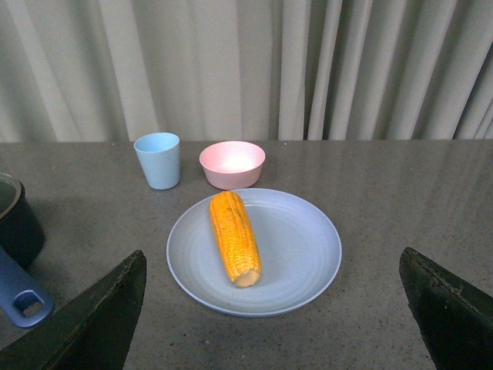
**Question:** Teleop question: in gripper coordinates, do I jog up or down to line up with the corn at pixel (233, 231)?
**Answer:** To aim directly at the corn at pixel (233, 231), the end effector must shift, in its own frame, down.

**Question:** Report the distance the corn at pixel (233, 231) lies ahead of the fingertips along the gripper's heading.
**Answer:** That'd be 22.4 centimeters.

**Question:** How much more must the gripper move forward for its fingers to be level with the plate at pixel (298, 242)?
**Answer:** I'd say 25.2 centimeters.

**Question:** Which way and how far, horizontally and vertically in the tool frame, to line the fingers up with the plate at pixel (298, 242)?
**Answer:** The gripper should go 6.2 centimeters right and 20.5 centimeters down.

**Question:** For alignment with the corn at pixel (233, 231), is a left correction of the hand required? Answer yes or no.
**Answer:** Yes.

